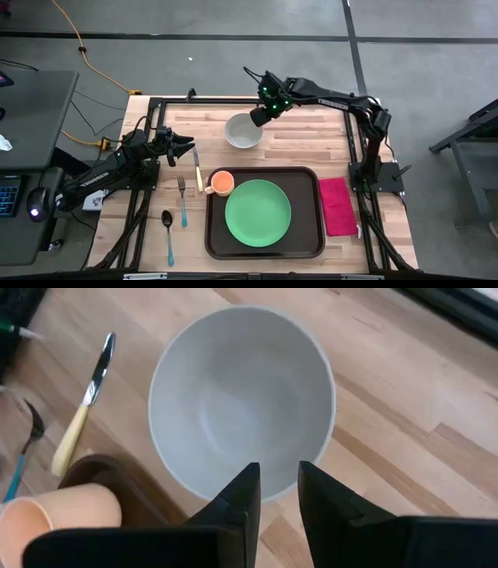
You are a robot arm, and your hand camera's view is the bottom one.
fingertips to the cup at (54,515): 21 cm to the left, 11 cm down and 11 cm forward
the knife at (84,415) lateral offset: 25 cm to the left
axial distance tip to the knife at (84,415): 24 cm
